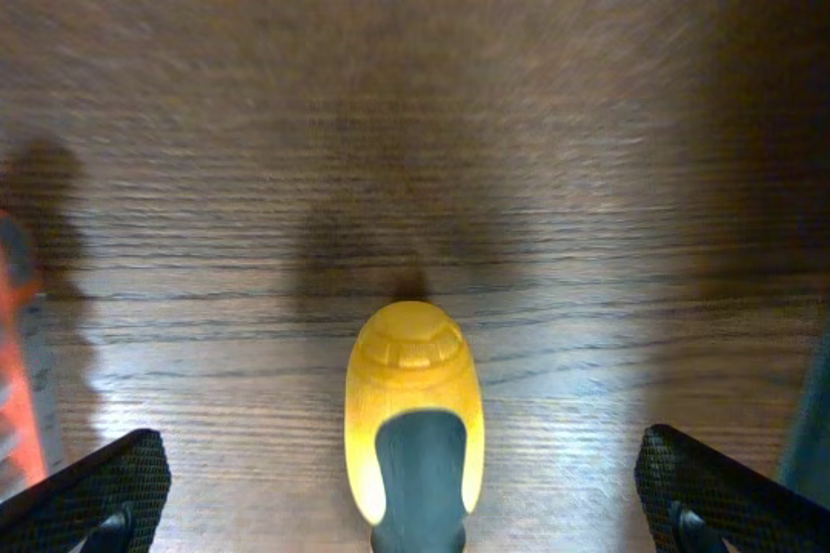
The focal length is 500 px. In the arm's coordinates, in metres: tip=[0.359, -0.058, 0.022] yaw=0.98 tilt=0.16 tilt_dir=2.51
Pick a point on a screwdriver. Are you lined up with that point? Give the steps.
Screwdriver: pixel (415, 430)
Spot straight below the gripper: (401, 449)
Error right in the image ≈ 0.002 m
Error up in the image ≈ 0.004 m
Image right, in the arm's axes = (cos(yaw), sin(yaw)) = (cos(0.98), sin(0.98)) = (0.557, 0.830)
Image up, in the arm's axes = (-sin(yaw), cos(yaw)) = (-0.830, 0.557)
Move = error right × image right + error up × image up = 0.002 × (0.557, 0.830) + 0.004 × (-0.830, 0.557) = (-0.002, 0.004) m
Goal = tip + move = (0.359, -0.058) + (-0.002, 0.004) = (0.357, -0.054) m
Distance to move = √((-0.002)² + 0.004²) = 0.004 m
Lined up (within 0.02 m)? 0.004 < 0.02, so yes
